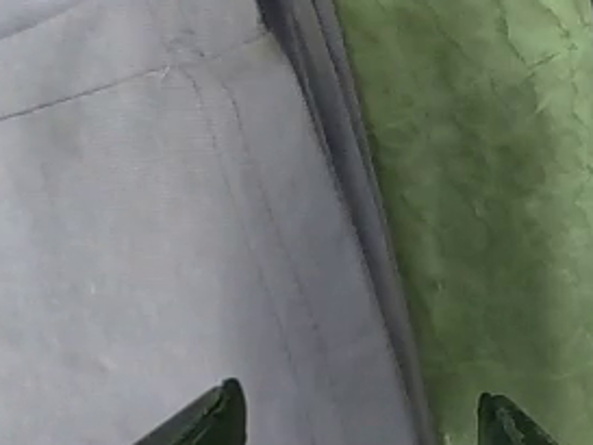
Point (546,35) appears at a camera distance of 0.148 m.
A straight line from point (546,35) to point (370,42) would be 0.031 m long.
From the look of it, point (81,198) is 0.174 m from the camera.
Point (470,9) lies at roughly 0.151 m from the camera.
Seen from the camera, point (513,374) lies at a depth of 0.160 m.
